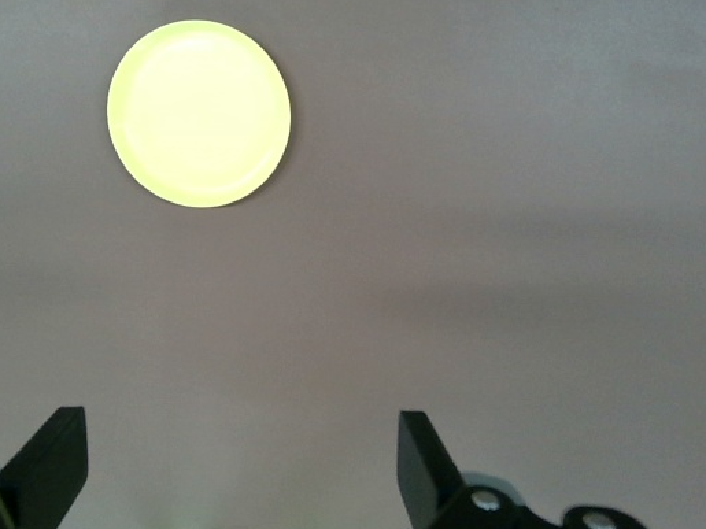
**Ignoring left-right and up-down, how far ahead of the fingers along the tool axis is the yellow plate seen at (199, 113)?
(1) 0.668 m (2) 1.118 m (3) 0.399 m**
(3) 0.399 m

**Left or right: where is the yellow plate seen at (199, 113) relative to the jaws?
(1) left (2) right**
(1) left

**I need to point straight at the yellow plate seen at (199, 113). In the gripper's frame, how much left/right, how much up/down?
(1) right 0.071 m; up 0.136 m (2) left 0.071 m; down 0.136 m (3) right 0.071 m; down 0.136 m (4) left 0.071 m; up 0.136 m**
(4) left 0.071 m; up 0.136 m

